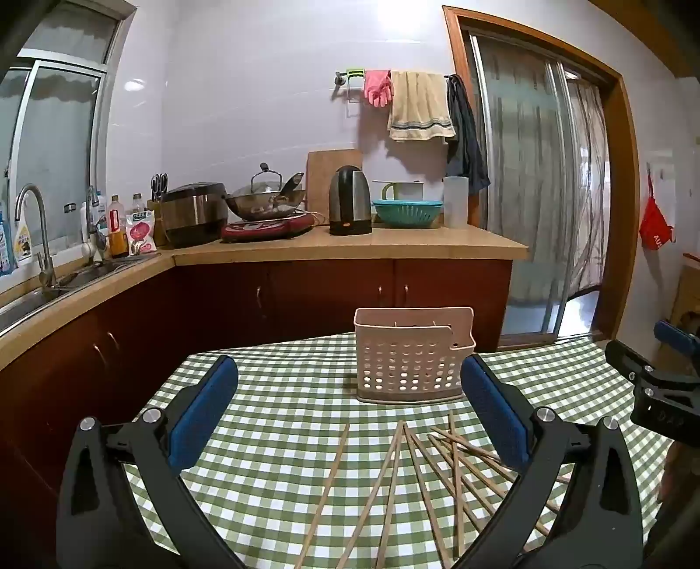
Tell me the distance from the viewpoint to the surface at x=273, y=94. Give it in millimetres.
1094

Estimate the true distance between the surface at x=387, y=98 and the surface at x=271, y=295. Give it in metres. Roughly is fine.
0.96

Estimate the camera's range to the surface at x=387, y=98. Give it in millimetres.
978

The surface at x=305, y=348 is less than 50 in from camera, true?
yes

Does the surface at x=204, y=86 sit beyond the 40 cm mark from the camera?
yes

